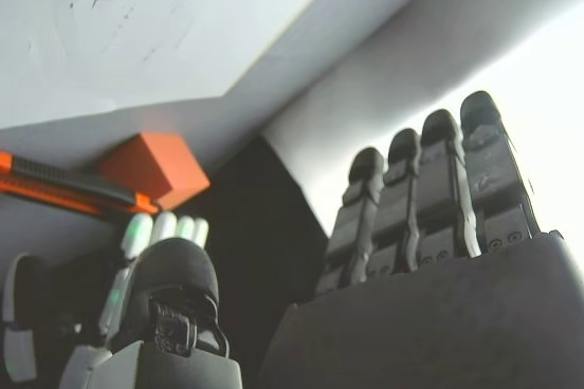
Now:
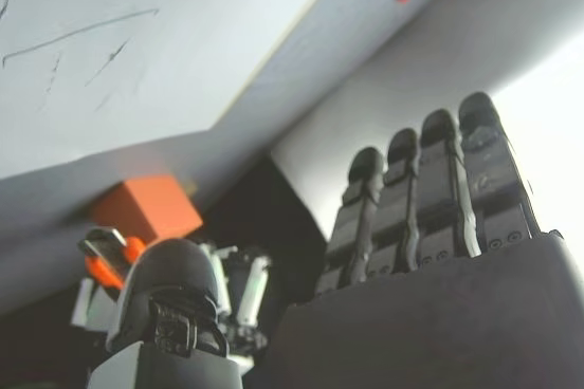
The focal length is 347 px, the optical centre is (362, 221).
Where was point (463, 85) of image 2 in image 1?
[448, 67]
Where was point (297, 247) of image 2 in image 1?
[288, 224]
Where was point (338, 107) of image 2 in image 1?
[332, 87]
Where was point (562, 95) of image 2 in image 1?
[531, 78]
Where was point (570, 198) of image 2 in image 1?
[538, 169]
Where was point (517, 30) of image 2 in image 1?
[495, 19]
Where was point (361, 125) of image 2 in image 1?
[354, 104]
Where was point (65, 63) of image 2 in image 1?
[135, 12]
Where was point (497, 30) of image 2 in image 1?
[478, 19]
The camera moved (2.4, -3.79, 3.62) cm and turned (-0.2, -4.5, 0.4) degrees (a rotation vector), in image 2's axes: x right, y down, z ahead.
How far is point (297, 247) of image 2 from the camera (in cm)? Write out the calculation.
Match in image 1: (288, 224)
Lens distortion: small
Corrected for the turn = (288, 224) rotated by (0.2, 4.5, -0.4) degrees = (316, 223)
Parallax in y = 223 − 247 = -24 px
Pixels from centre = 223 − 221 = 2 px
Depth = (focal length × move down − pixels from centre × move ahead) ÷ parallax = (347 × (-3.79) − 2 × 3.62) ÷ (-24) = (-1315.13 − 7.24) ÷ (-24) = -1322.37 ÷ (-24) = 55.1 cm
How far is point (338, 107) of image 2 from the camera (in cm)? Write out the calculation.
Match in image 1: (332, 87)
Lens distortion: small
Corrected for the turn = (332, 87) rotated by (0.2, 4.5, -0.4) degrees = (358, 86)
Parallax in y = 86 − 107 = -21 px
Pixels from centre = 86 − 221 = -135 px
Depth = (focal length × move down − pixels from centre × move ahead) ÷ parallax = (347 × (-3.79) − (-135) × 3.62) ÷ (-21) = (-1315.13 − (-488.7)) ÷ (-21) = -826.43 ÷ (-21) = 39.4 cm
